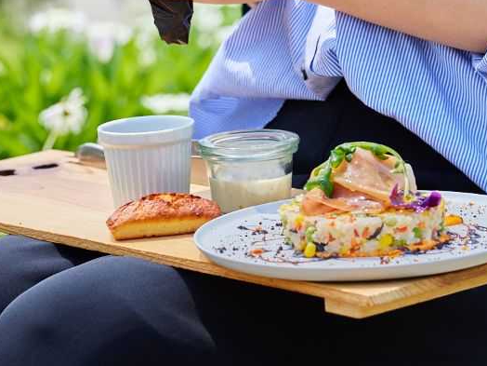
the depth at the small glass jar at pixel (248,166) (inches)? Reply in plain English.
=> The depth of the small glass jar at pixel (248,166) is 61.0 inches.
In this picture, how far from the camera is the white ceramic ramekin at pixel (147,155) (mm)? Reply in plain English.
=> The distance between the lens and the white ceramic ramekin at pixel (147,155) is 1583 millimeters.
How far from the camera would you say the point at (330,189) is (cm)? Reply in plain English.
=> In camera coordinates, the point at (330,189) has a depth of 142.7 centimeters.
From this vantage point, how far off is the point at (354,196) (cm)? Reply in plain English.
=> The z-distance from the camera to the point at (354,196) is 142.2 centimeters.
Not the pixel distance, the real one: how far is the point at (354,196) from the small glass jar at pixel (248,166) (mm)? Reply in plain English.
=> The small glass jar at pixel (248,166) lies at a distance from the point at (354,196) of about 145 millimeters.
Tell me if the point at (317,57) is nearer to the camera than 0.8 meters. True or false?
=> False.
